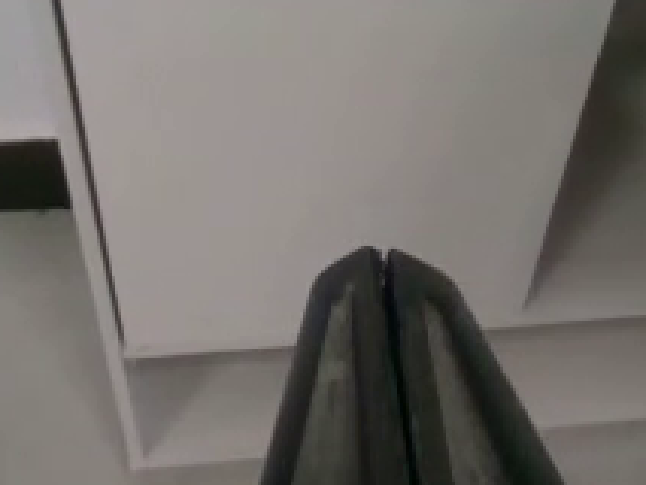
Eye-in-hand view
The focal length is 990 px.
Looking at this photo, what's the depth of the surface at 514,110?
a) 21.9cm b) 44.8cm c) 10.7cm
b
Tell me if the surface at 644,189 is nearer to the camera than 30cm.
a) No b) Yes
a
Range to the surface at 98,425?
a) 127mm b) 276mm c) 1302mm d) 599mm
d
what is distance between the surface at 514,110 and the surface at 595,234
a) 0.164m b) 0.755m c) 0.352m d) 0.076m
a
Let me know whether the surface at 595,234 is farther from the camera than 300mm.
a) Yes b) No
a
